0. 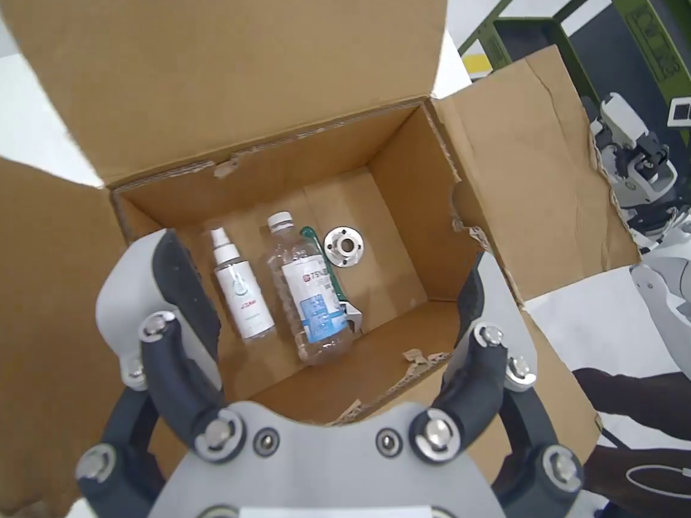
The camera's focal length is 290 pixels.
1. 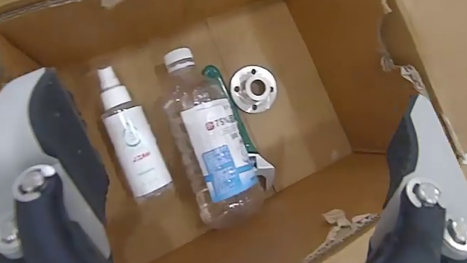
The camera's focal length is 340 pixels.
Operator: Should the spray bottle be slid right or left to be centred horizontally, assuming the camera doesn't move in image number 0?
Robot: Right
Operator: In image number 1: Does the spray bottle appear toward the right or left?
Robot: Left
